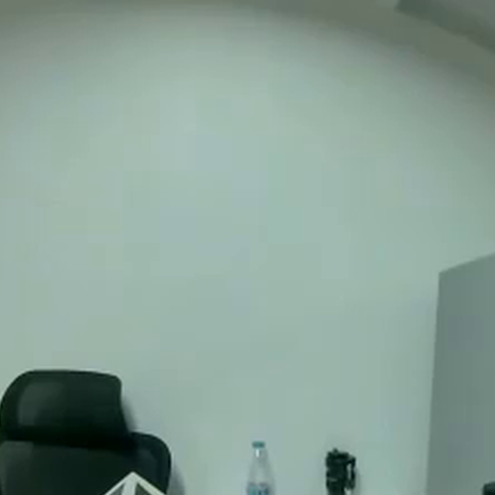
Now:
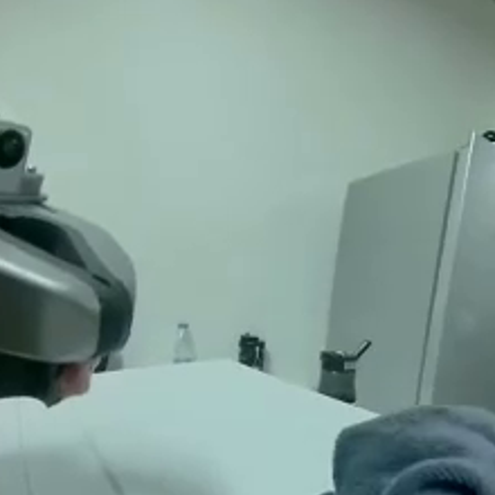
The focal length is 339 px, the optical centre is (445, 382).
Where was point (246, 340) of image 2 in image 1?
[334, 458]
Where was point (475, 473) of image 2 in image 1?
moved
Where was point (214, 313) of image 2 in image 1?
[295, 432]
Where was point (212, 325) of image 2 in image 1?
[292, 445]
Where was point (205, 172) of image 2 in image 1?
[278, 264]
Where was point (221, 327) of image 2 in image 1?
[304, 448]
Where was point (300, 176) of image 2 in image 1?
[382, 267]
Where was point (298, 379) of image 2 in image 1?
out of view
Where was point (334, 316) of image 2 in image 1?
[438, 425]
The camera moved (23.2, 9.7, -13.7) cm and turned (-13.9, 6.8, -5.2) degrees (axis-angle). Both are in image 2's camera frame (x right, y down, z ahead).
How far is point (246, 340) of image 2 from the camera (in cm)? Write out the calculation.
Match in image 1: (334, 458)
Lens distortion: too large to triangulate
Estimated depth ≈ 102.4 cm
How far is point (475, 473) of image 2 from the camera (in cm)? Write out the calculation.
Match in image 1: it moved, so can't triangulate
Estimated depth ≈ 10.3 cm
